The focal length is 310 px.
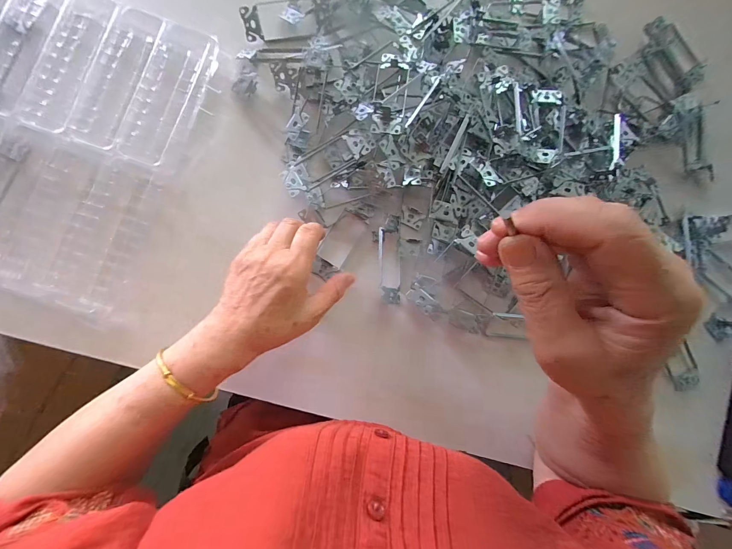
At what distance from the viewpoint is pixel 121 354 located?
0.347 metres

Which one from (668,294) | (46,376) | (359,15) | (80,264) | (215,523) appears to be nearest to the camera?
(668,294)

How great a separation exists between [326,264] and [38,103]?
1.199 ft

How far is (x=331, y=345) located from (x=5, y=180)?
40.3cm

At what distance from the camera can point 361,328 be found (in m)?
0.375

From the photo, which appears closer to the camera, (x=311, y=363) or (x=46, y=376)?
(x=311, y=363)

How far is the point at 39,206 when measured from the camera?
353mm

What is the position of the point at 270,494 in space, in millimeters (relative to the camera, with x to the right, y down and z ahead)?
(-62, 144, 204)

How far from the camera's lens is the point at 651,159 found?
0.435m

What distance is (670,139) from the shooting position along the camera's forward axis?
0.419 meters

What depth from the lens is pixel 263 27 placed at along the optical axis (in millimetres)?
379

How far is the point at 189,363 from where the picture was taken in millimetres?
264

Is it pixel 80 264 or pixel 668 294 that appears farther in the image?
pixel 80 264

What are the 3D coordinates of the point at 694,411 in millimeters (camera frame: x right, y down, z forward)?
(430, 179, 407)

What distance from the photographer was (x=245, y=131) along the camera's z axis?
0.375m

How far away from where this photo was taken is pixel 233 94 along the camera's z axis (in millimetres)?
375

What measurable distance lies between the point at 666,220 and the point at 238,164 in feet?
1.754

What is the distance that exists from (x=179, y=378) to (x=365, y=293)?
0.205 m

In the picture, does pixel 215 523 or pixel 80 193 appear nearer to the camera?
pixel 215 523

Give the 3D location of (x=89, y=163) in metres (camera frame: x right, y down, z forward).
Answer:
(-0.307, -0.123, 0.346)

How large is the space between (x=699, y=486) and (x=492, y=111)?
55.5 centimetres

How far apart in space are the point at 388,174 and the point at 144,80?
0.305m

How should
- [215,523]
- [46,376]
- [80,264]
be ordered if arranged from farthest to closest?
[46,376] → [80,264] → [215,523]
